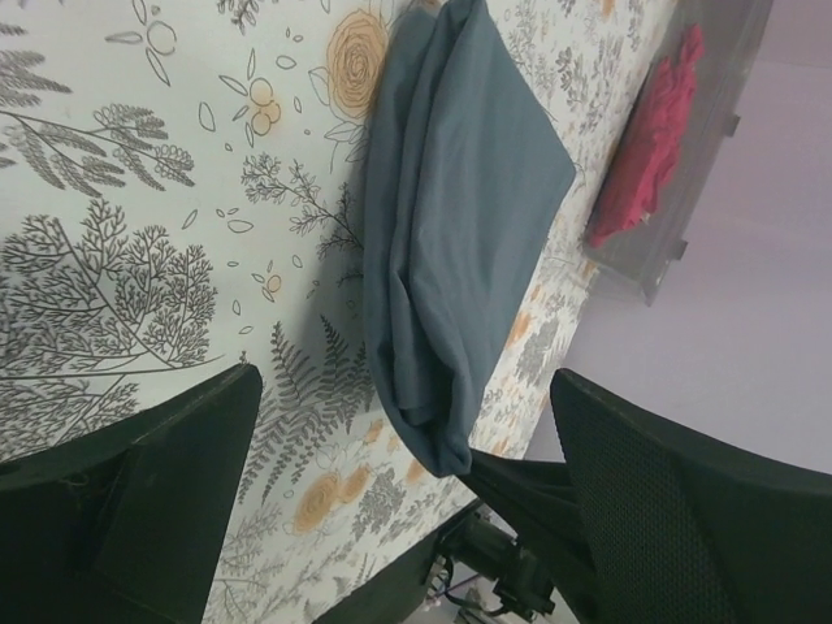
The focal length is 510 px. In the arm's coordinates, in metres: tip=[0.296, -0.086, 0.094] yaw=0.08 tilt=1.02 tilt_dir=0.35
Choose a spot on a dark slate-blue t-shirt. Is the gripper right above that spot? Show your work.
Dark slate-blue t-shirt: pixel (455, 195)
Spot straight below the gripper: (218, 294)
Error right in the picture ≈ 0.119 m
Error up in the picture ≈ 0.001 m
Picture right, in the arm's axes = (cos(yaw), sin(yaw)) = (cos(0.08), sin(0.08)) = (0.997, 0.080)
Picture up, in the arm's axes = (-sin(yaw), cos(yaw)) = (-0.080, 0.997)
Move = error right · picture right + error up · picture up = 0.119 · (0.997, 0.080) + 0.001 · (-0.080, 0.997) = (0.119, 0.011) m
Goal = tip + move = (0.296, -0.086) + (0.119, 0.011) = (0.415, -0.075) m
Distance to move = √(0.119² + 0.011²) = 0.120 m
Lined up (within 0.02 m)? 0.120 ≥ 0.02, so no
